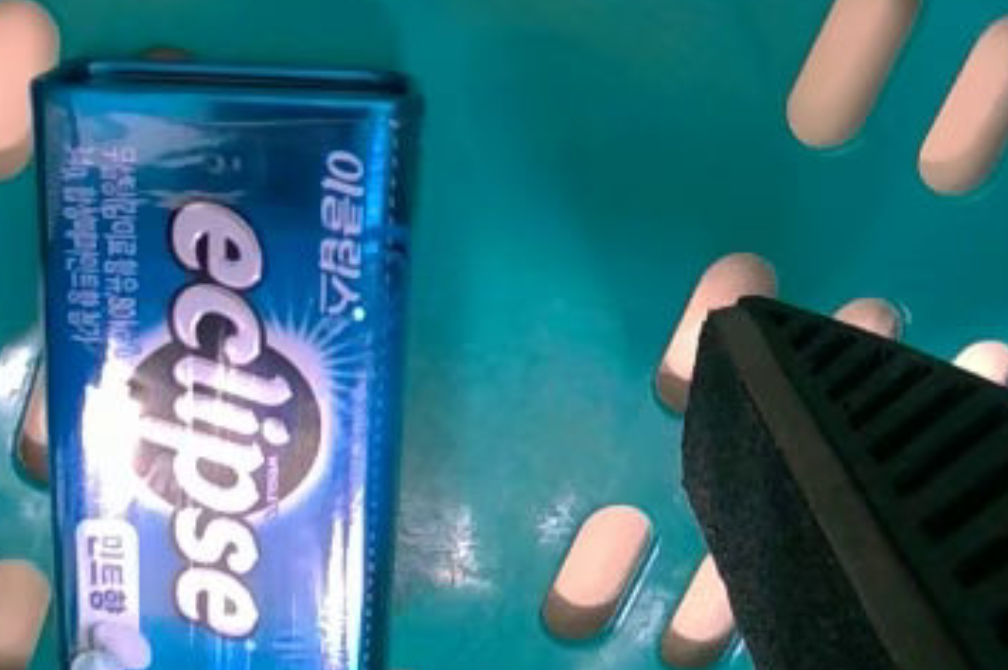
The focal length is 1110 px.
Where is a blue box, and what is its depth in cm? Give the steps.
Pixel: (225, 211)
Endpoints: (49, 398), (397, 414)
Span in the image = sqrt((397 - 49)^2 + (414 - 398)^2) = 348 px
True span: about 3.7 cm
Distance = focal length * true span / span in the image = 1110 * 3.7 / 348 = 11.8 cm
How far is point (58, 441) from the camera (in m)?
0.119
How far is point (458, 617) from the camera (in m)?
0.153
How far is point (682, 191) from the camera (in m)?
0.134
